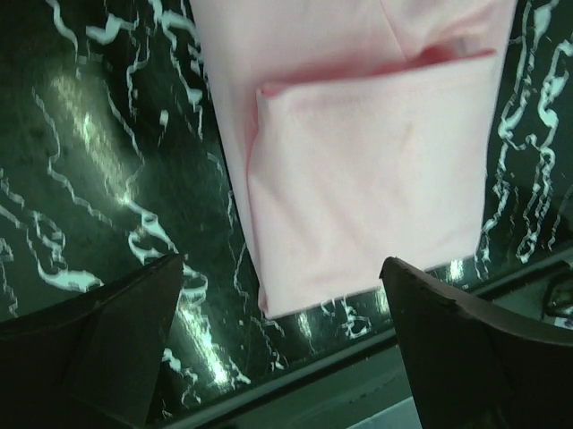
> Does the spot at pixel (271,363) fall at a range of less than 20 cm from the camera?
no
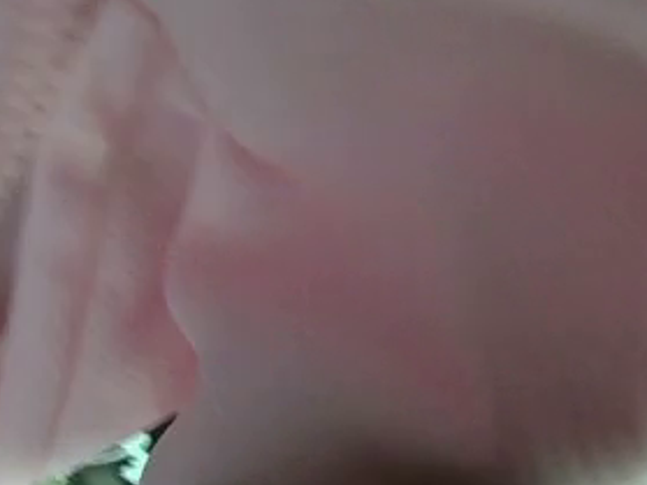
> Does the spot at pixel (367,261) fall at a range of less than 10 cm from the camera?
yes
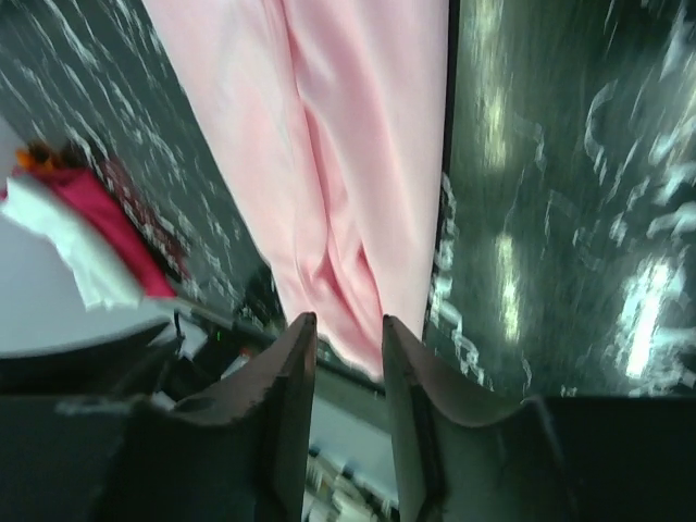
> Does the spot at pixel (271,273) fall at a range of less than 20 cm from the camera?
no
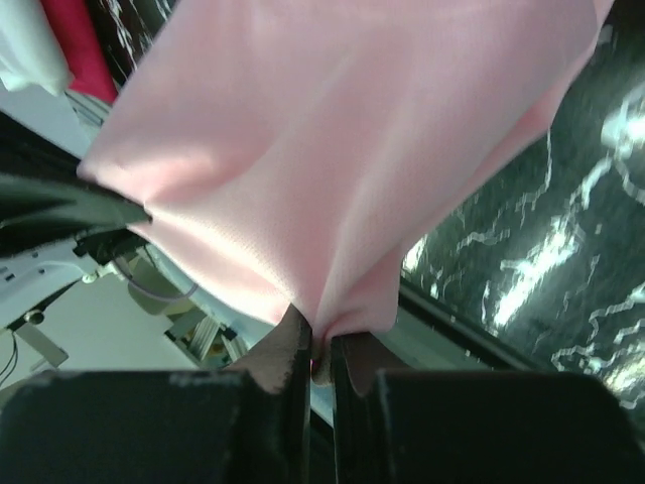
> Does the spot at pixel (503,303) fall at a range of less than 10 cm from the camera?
no
